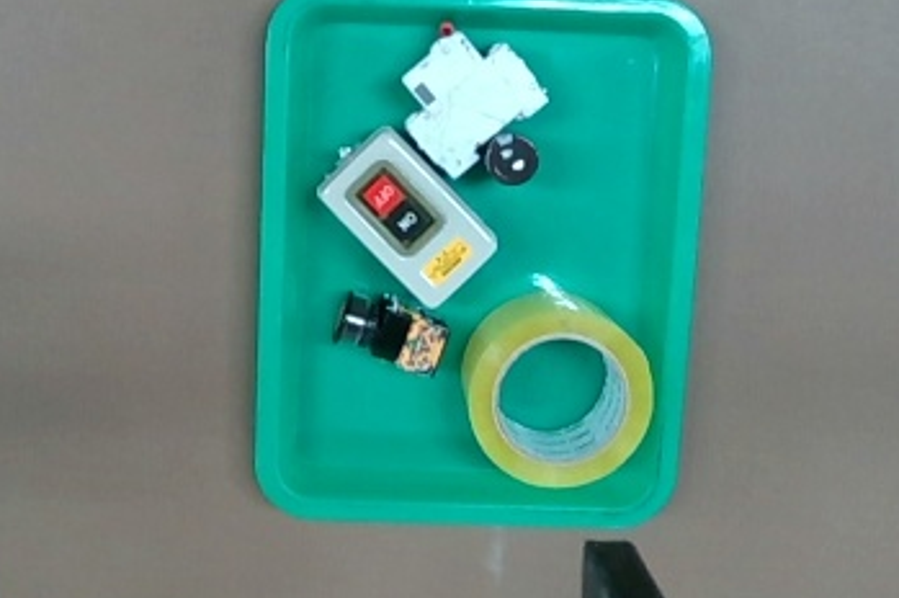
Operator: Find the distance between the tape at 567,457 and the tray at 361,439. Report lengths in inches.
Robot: about 5.1in
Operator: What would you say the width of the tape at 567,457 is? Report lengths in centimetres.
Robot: about 11.8cm
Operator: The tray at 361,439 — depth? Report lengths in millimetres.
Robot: about 644mm
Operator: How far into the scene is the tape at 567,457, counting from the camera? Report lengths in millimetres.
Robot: about 605mm
